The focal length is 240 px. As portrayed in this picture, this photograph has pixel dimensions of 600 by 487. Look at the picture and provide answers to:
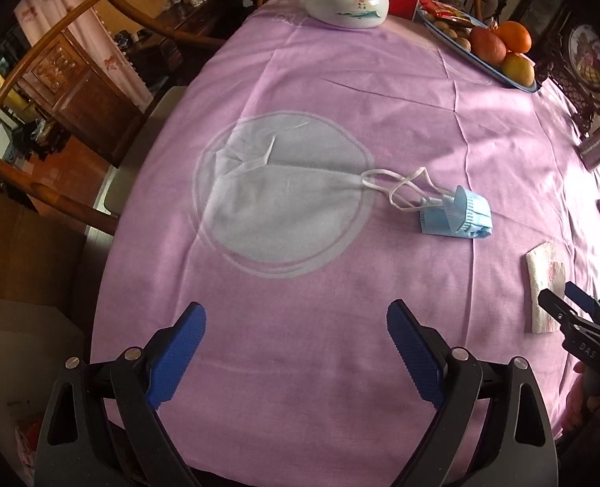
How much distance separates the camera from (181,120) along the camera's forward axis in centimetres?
21.1

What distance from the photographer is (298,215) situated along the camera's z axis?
0.192 m

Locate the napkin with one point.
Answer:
[540, 285]

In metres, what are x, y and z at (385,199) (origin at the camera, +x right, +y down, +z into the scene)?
(0.072, -0.037, 0.194)

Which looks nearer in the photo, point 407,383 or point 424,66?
point 407,383

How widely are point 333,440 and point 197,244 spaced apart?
0.645 feet

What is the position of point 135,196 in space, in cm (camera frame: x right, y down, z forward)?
(-15.8, -4.4, 19.1)

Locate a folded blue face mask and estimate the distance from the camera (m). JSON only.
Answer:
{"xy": [455, 215], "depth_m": 0.158}

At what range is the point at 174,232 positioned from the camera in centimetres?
18.5

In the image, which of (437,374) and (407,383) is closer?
(437,374)

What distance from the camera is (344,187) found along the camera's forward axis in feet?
0.646

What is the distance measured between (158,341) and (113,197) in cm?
62.3

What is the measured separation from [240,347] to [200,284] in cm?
5.8

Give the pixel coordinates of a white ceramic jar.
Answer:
(345, 3)

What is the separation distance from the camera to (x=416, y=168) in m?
0.200

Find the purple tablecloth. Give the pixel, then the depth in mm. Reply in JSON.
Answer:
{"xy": [336, 115], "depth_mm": 215}

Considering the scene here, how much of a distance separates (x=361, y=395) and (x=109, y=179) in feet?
5.680

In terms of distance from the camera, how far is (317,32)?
10.18 inches

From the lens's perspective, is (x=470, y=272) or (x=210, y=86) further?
(x=210, y=86)

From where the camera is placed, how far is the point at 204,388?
157 millimetres

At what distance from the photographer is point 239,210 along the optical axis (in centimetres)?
19.3
